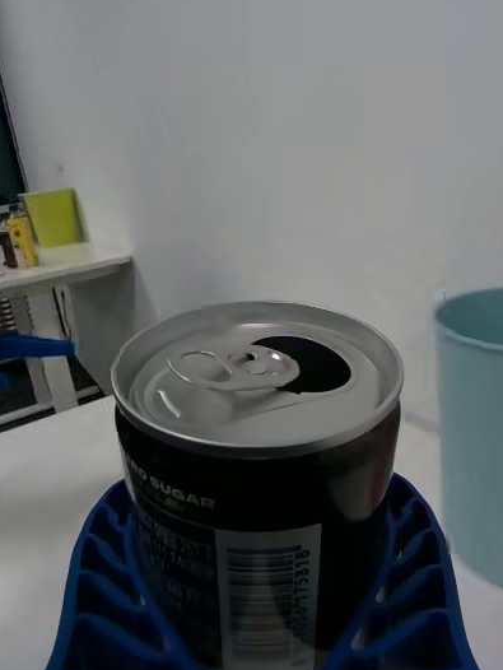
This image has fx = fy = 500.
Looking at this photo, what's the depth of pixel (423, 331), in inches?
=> about 25.1 inches
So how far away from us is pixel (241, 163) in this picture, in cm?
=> about 90.4 centimeters
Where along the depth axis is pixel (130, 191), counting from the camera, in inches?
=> about 58.4 inches
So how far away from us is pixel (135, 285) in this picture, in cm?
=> about 169.3 centimeters
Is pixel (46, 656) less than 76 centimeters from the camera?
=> yes
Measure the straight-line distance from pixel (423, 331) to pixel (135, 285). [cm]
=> about 123.0 centimeters
